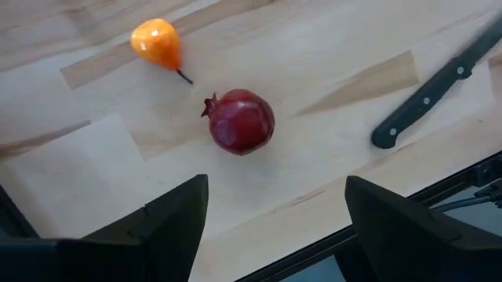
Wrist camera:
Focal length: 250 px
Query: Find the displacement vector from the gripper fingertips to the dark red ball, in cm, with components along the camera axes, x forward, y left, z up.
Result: 6.0, 1.8, 3.3
